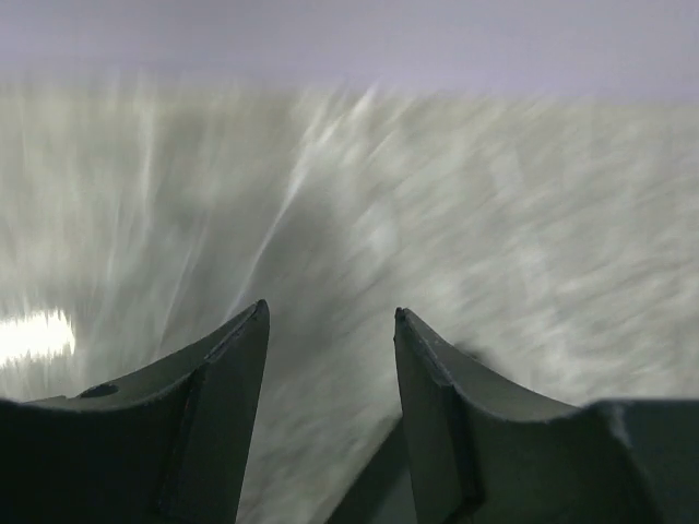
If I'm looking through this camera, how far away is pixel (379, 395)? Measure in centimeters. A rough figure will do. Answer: 23
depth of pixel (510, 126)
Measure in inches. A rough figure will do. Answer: 12
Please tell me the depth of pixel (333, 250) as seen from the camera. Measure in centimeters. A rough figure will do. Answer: 22
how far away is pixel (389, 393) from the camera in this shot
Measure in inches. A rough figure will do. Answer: 9
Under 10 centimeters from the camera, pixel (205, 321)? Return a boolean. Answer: false
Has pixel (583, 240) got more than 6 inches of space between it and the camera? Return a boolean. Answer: true
